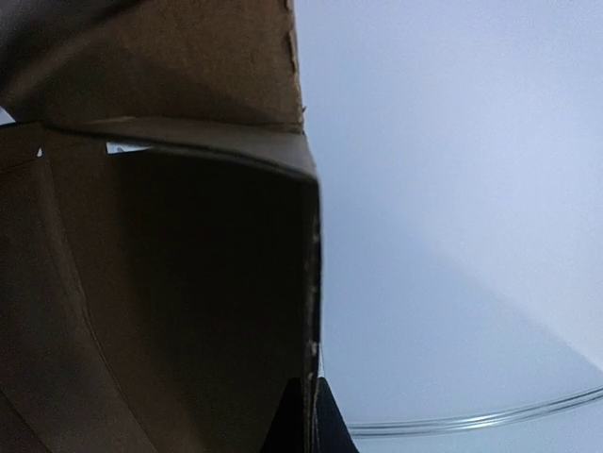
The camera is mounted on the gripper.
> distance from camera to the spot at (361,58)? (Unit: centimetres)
Its depth is about 59.1 centimeters.
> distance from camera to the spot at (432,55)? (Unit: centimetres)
Its depth is about 56.0 centimeters.
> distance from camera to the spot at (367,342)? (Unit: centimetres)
Its depth is about 69.6 centimeters.
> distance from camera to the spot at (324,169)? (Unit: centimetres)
Its depth is about 64.9 centimeters.
